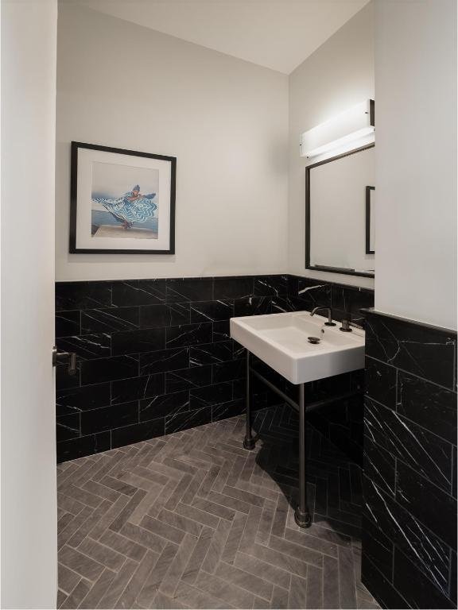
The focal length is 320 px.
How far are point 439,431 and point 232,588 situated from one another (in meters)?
1.14

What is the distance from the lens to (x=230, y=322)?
97.1 inches

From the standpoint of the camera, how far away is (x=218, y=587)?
144cm

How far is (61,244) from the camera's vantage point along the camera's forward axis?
2209 mm

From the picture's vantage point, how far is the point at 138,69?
2355mm

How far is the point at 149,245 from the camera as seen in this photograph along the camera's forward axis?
2471 millimetres

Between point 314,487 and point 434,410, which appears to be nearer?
point 434,410

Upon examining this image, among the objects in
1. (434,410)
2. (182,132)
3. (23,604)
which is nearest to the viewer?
(23,604)

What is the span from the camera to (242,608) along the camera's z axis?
1.35 metres

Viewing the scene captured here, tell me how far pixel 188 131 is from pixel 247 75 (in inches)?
30.5

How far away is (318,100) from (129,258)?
1.94 metres

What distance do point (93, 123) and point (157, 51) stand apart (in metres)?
0.78

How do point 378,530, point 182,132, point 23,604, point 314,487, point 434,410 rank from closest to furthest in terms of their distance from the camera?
point 23,604
point 434,410
point 378,530
point 314,487
point 182,132

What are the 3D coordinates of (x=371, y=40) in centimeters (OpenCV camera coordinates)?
(92, -171, 207)

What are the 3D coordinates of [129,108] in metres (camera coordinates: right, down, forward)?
(-0.73, -1.44, 2.34)

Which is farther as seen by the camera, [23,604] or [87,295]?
[87,295]

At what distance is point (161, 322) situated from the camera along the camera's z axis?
255 cm

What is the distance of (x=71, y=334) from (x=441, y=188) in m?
2.26

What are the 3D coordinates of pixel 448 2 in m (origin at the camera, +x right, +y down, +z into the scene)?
(0.73, -1.01, 1.07)

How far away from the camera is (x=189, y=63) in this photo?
2.52 m

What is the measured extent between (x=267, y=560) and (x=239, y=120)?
3048mm

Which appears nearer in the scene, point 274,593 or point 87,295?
point 274,593

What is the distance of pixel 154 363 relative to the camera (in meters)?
2.55
